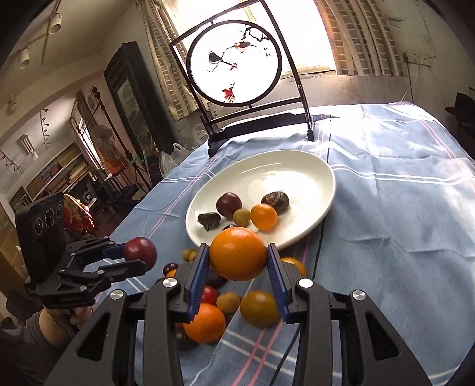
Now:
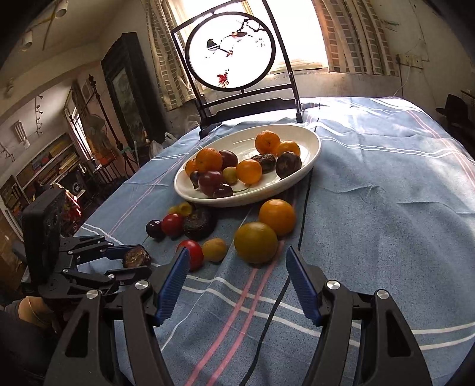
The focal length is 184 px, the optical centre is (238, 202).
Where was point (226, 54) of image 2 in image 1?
[230, 67]
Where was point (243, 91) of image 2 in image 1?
[251, 106]
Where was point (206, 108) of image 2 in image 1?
[213, 124]
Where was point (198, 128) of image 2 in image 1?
[206, 145]
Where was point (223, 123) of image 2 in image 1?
[232, 140]
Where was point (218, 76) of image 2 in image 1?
[223, 91]
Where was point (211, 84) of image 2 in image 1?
[216, 100]
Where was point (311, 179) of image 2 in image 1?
[324, 225]
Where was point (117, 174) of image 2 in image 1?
[128, 182]
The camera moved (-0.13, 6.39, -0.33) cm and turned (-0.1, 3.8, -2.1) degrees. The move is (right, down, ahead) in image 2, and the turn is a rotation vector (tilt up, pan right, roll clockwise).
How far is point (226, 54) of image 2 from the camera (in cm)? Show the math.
In image 1: (230, 67)
Lens distortion: too large to triangulate
Depth by eye ≈ 45.0 cm
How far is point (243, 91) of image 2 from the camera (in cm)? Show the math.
In image 1: (251, 106)
Lens distortion: too large to triangulate
Depth by eye ≈ 53.1 cm
